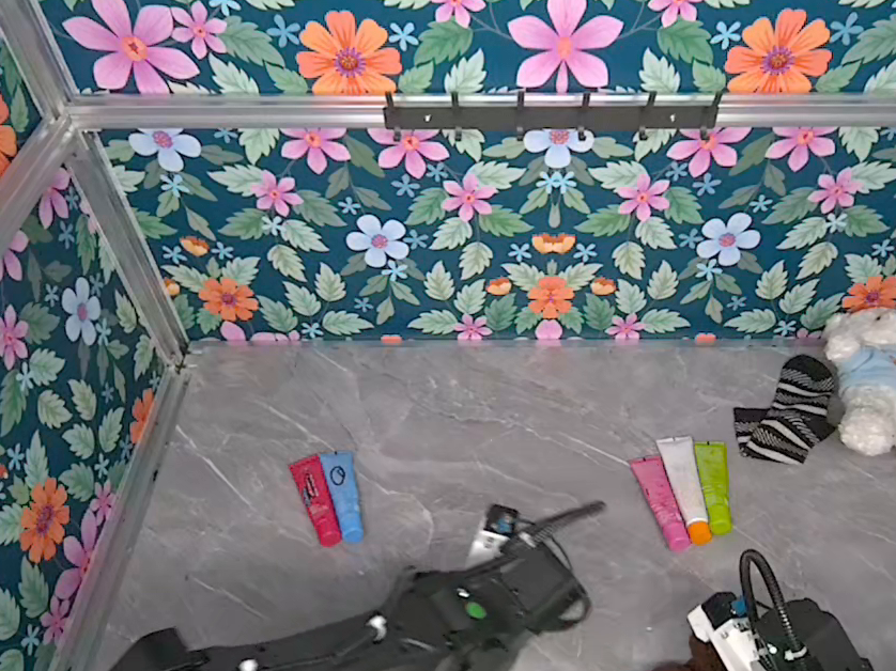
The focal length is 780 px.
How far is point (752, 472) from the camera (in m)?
1.076
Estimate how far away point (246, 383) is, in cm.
118.1
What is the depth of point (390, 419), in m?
1.132
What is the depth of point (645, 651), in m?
0.916
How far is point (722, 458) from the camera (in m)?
1.079
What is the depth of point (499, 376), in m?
1.201
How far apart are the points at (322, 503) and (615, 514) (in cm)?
38.4
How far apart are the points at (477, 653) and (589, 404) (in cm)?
60.9
